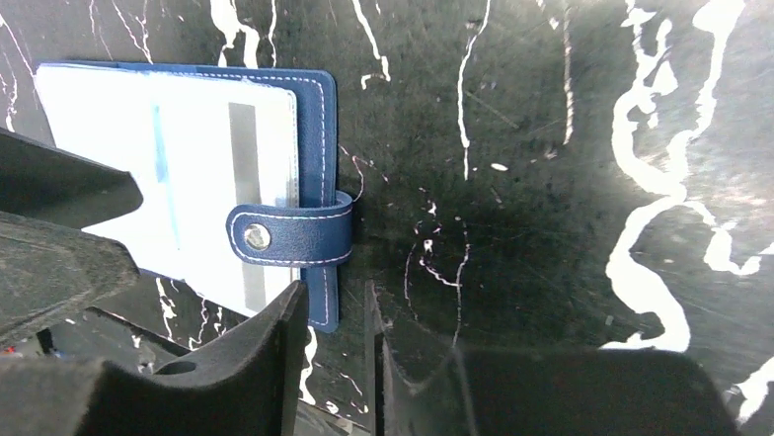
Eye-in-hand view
The axial distance from the jaws to the blue cover seen at x=310, y=84 is 4.8 cm.
The left-right offset of the card holder seen at x=298, y=237 with respect to the end effector is 1.1 cm left.
The TCP must translate sideways to align with the blue cover seen at x=310, y=84, by 0.7 cm left.
In the gripper's forward direction, the gap from the tips to the card holder seen at x=298, y=237 measures 0.9 cm.
